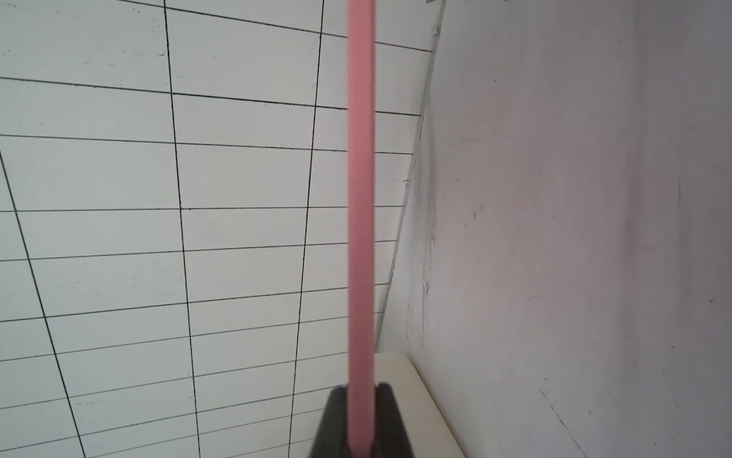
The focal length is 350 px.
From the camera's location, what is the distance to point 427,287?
0.445 m

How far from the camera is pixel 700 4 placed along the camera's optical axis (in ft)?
0.571

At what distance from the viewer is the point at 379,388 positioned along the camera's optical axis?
9.3cm

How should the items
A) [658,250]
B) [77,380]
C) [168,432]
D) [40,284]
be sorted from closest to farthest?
[658,250]
[40,284]
[77,380]
[168,432]

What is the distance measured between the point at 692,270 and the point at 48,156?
53.8 cm

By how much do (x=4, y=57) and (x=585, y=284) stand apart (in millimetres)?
520

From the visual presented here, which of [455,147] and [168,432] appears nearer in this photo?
[455,147]

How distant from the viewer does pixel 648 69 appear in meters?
0.199

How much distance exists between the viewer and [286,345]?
580 mm

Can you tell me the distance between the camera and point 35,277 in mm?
405

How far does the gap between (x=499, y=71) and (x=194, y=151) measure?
337 mm

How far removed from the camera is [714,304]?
0.591ft

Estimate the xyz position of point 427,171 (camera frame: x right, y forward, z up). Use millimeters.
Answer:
(77, 432, 69)

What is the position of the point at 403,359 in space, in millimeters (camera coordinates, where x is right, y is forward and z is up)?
(50, 479, -162)

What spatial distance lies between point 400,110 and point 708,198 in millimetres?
335

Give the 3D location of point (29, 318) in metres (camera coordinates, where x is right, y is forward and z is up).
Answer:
(-0.412, 0.425, -0.101)

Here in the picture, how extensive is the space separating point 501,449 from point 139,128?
473mm

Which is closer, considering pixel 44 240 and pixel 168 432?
pixel 44 240

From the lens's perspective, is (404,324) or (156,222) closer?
(156,222)

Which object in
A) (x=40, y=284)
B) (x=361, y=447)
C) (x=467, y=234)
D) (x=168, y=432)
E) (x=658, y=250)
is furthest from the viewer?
(x=168, y=432)

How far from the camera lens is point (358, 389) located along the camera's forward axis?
0.075m

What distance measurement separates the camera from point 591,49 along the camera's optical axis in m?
0.229

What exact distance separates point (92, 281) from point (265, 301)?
0.703 ft
